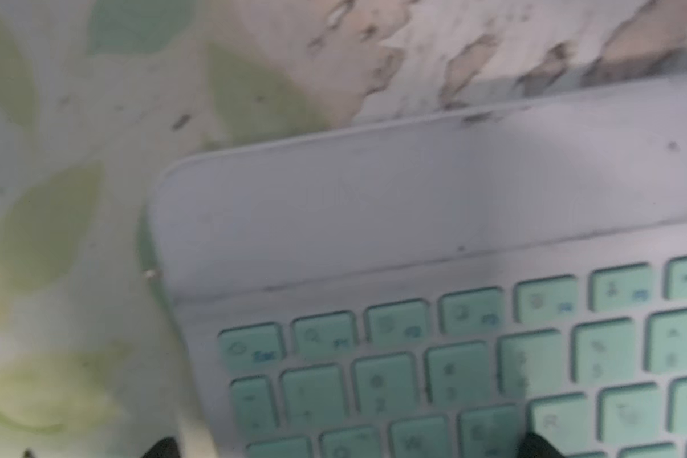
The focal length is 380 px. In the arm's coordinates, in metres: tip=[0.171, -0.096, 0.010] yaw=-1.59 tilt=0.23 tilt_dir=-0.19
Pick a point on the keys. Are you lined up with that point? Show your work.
Keys: pixel (678, 342)
Where the gripper would land: (352, 430)
Error right in the picture: about 0.078 m
Error up in the picture: about 0.022 m
Picture right, in the arm's axes = (cos(yaw), sin(yaw)) = (cos(-1.59), sin(-1.59)) = (-0.019, -1.000)
Picture up, in the arm's axes = (-sin(yaw), cos(yaw)) = (1.000, -0.019)
Move = error right * picture right + error up * picture up = 0.078 * (-0.019, -1.000) + 0.022 * (1.000, -0.019) = (0.021, -0.078) m
Target = tip + move = (0.171, -0.096) + (0.021, -0.078) = (0.192, -0.174) m
Distance to move = sqrt(0.021^2 + (-0.078)^2) = 0.081 m
Lined up (within 0.02 m)? 0.081 >= 0.02, so no
